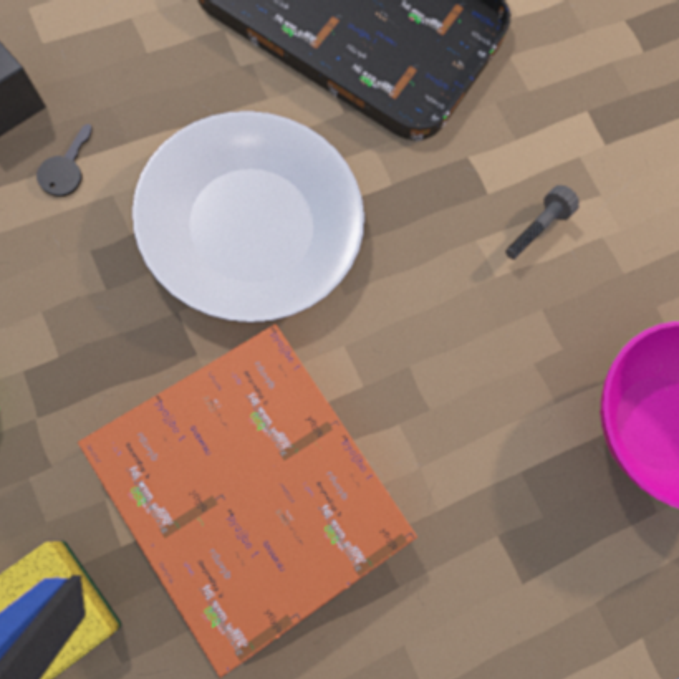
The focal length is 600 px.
When the box at pixel <247, 497> and the plate at pixel <247, 216> are compared by distance to the fingertips, the closer is the box.
In the left-right direction, the key is displaced from the claw by 20.4 centimeters to the left.
The gripper-frame move from the fingertips to the bolt is 12.9 centimeters to the right, 7.5 centimeters up and 35.3 centimeters forward.
For the TCP to aim directly at the spot at <312, 62>, the required in-plane correction is 4.0 centimeters to the left and 17.6 centimeters up.
The TCP must translate sideways to align with the spot at <128, 398>, by 15.2 centimeters to the left.
The sideways correction needed to align the end effector with the spot at <335, 328> is 2.3 centimeters to the left.
The fingertips would draw level with the key after a forward move of 34.0 centimeters.
